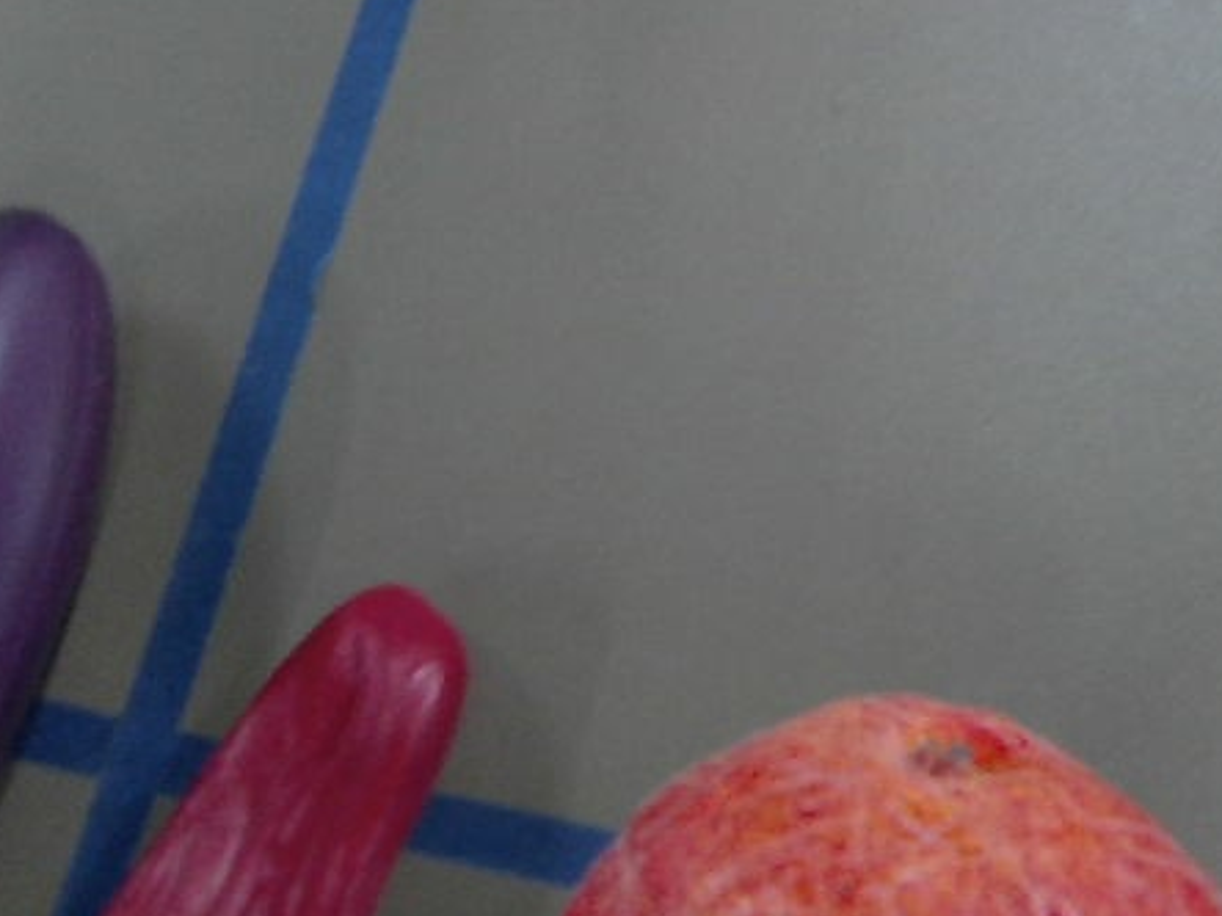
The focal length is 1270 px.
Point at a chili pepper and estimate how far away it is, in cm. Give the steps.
Position in the image: (257, 887)
Endpoints: (207, 763), (382, 884)
Size in pixels = sqrt((382 - 207)^2 + (884 - 763)^2) = 213 px
True size ≈ 3.1 cm
Distance = focal length * true size / size in pixels = 1270 * 3.1 / 213 = 18.5 cm
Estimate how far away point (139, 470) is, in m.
0.22
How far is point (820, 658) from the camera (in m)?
0.21
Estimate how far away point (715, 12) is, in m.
0.24
